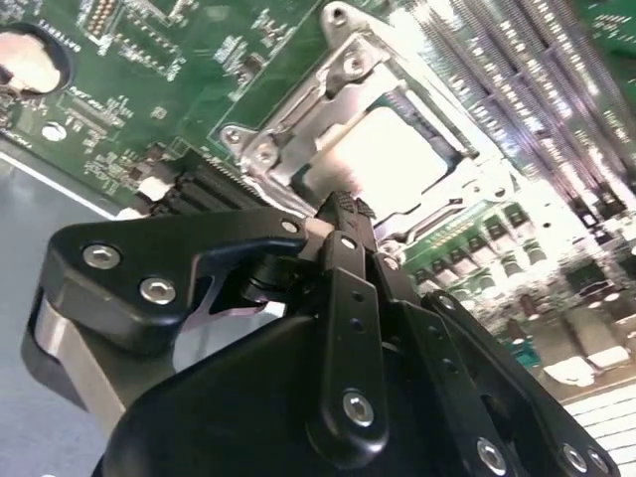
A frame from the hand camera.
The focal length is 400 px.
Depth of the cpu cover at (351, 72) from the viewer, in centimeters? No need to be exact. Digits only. 13
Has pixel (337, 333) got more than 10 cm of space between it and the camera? No
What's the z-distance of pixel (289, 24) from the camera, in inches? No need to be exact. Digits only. 5
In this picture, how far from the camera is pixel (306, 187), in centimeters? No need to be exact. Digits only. 16
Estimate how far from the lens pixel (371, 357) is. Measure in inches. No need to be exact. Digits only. 3
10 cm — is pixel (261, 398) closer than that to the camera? Yes
